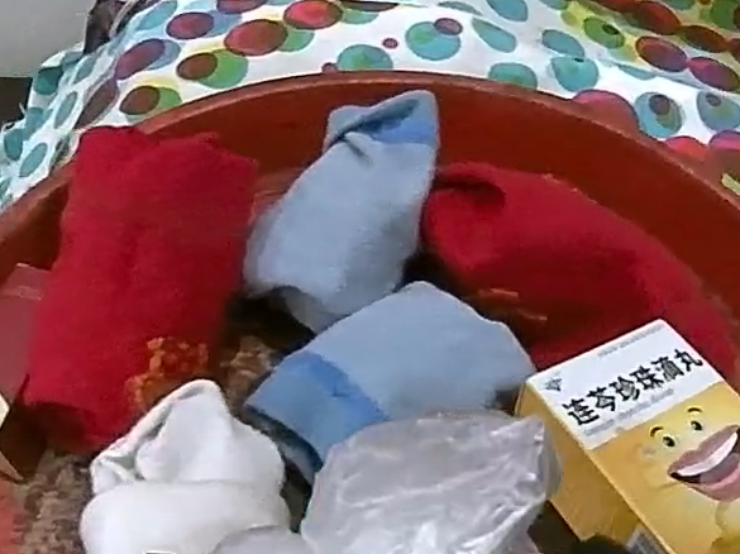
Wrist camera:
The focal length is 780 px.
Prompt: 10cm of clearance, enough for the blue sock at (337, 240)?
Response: yes

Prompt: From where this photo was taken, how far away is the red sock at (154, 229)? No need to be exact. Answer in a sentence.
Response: Its depth is about 21cm.

